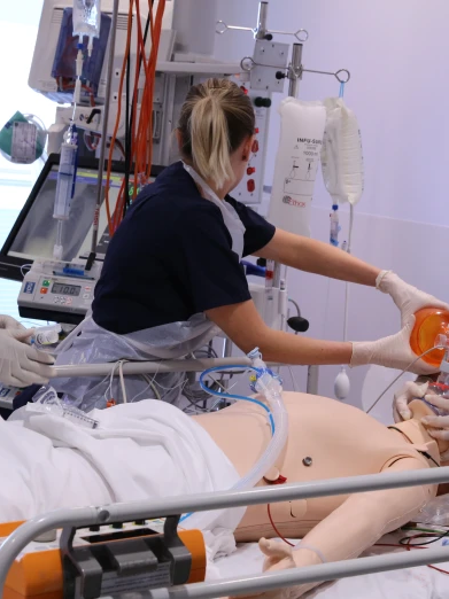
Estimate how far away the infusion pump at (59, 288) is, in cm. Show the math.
Edges: (18, 293), (94, 293)
Physical size ≈ 28.2 cm
Size in pixels = 94 - 18 = 76 px
Focal length ≈ 890 px
Distance from the camera = focal length × physical size / size in pixels = 890 × 28.2 / 76 = 330.2 cm
